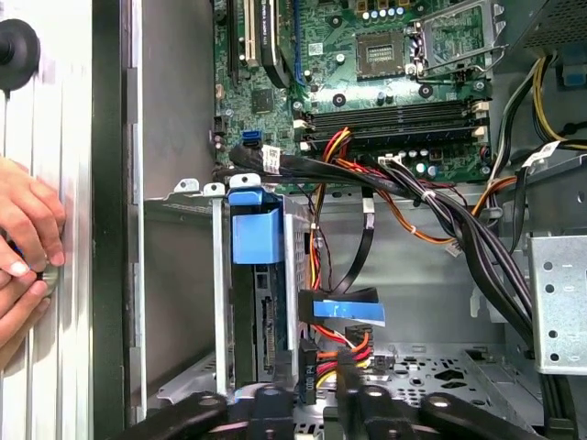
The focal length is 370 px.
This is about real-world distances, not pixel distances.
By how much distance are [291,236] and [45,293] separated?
33.1 centimetres

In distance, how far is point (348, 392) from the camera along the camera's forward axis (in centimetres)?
11.9

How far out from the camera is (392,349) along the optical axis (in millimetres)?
325

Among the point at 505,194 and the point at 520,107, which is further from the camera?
the point at 520,107

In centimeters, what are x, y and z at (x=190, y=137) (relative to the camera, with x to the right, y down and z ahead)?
(-8.5, -7.2, 30.4)

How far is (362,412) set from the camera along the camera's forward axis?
0.101 metres

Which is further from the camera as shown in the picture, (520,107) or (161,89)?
(520,107)

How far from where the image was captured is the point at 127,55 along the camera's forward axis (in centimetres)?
20.3

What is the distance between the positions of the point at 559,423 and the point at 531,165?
0.487 feet

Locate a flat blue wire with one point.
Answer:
(344, 310)

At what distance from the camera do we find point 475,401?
229mm

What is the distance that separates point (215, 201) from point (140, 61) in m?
0.089

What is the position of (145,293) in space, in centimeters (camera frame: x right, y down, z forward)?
(-9.3, 4.5, 23.1)

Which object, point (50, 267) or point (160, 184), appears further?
point (50, 267)

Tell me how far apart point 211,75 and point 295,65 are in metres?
0.089

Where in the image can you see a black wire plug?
(308,367)

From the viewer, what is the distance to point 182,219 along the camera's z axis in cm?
28.9

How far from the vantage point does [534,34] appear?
256 mm

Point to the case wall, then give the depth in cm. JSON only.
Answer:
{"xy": [178, 119], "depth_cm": 28.6}

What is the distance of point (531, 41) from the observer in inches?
10.46
